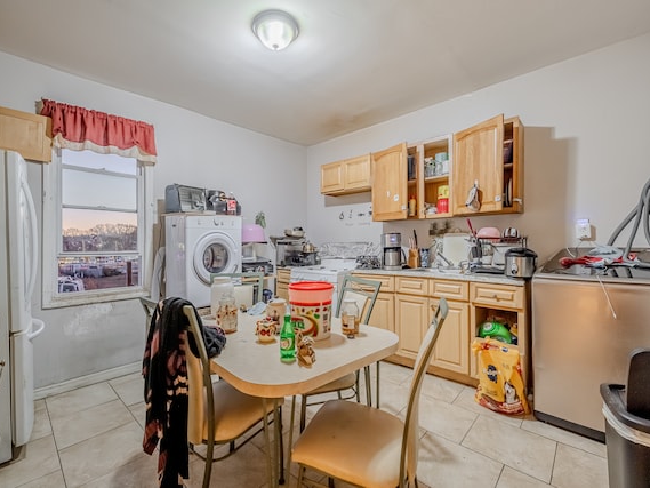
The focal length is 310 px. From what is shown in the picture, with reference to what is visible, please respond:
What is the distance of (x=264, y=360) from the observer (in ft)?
4.01

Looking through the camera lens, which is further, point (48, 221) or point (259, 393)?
point (48, 221)

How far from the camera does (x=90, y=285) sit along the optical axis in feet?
9.57

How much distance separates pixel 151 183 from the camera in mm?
3233

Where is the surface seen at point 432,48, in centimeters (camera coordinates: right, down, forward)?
(85, -155, 244)

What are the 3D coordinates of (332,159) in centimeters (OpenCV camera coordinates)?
(12, -125, 455)

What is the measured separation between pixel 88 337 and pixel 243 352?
95.0 inches

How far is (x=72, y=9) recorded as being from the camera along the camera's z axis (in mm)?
2012

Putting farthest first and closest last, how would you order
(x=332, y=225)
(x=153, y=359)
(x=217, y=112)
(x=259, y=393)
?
(x=332, y=225)
(x=217, y=112)
(x=153, y=359)
(x=259, y=393)

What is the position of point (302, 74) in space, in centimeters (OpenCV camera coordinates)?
(-21, -154, 279)

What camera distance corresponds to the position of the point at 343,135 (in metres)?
4.40

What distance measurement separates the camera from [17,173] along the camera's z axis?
178 centimetres

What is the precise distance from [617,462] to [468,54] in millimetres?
2749

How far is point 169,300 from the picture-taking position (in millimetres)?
1249

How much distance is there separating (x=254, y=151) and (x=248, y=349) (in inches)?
133

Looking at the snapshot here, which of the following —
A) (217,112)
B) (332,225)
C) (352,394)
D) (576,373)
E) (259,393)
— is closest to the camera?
(259,393)

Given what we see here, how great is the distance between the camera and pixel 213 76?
2.80 meters

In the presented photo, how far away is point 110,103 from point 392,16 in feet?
8.91

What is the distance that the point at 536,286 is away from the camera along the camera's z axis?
2.09 m

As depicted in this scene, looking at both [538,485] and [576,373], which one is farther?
[576,373]

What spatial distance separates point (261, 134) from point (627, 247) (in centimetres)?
398

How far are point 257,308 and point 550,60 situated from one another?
317 cm

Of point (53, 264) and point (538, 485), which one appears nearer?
point (538, 485)
